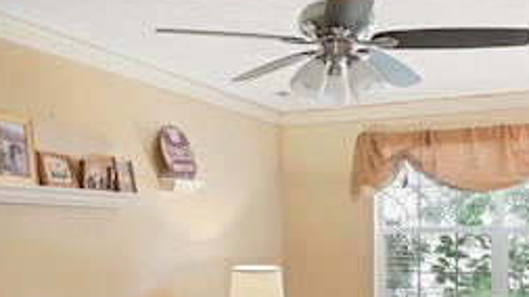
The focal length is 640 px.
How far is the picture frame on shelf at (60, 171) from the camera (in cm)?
320.3
